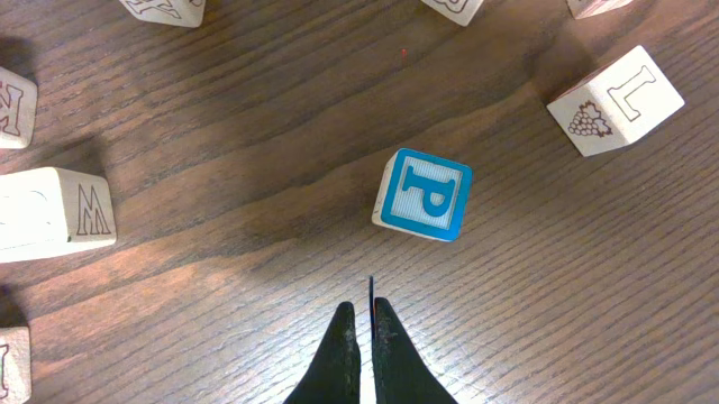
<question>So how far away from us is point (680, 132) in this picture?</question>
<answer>Around 17.7 cm.</answer>
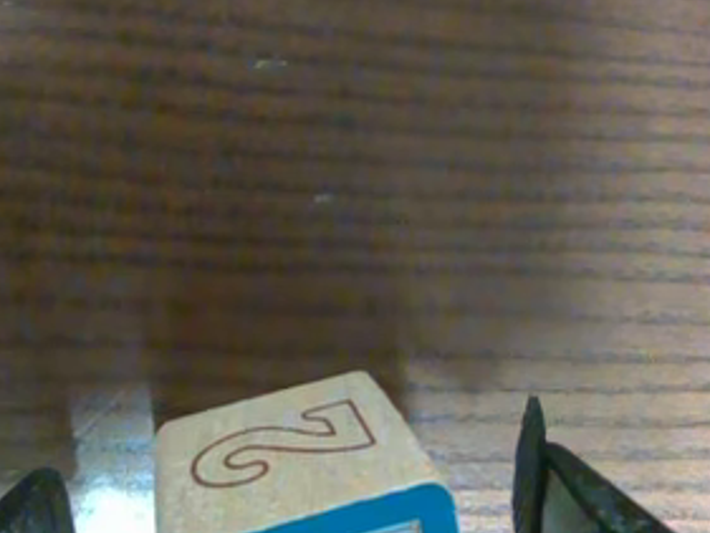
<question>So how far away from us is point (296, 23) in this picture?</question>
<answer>Around 9.7 cm.</answer>
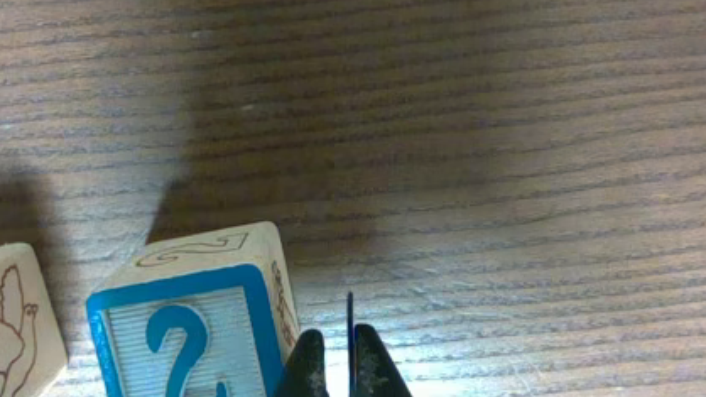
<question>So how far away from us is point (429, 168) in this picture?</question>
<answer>Around 11.7 cm.</answer>
